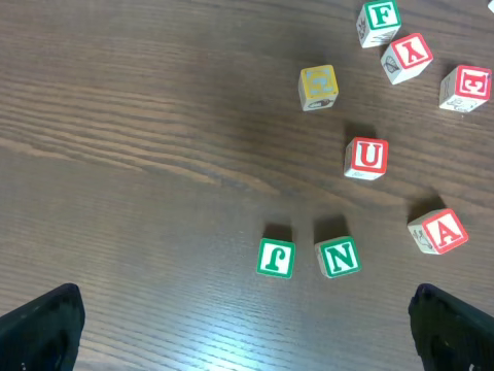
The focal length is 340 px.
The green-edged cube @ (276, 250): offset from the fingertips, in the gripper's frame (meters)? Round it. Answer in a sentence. Go 0.03 meters to the right, 0.10 meters down and 0.16 meters forward.
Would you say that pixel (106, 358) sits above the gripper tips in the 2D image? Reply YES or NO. NO.
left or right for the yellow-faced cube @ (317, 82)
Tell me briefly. That's right.
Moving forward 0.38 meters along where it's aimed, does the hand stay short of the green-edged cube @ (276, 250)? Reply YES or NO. NO
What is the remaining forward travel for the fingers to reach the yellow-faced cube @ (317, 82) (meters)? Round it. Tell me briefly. The yellow-faced cube @ (317, 82) is 0.25 meters ahead.
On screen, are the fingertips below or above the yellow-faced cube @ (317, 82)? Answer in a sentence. The fingertips appear below the yellow-faced cube @ (317, 82) in the image.
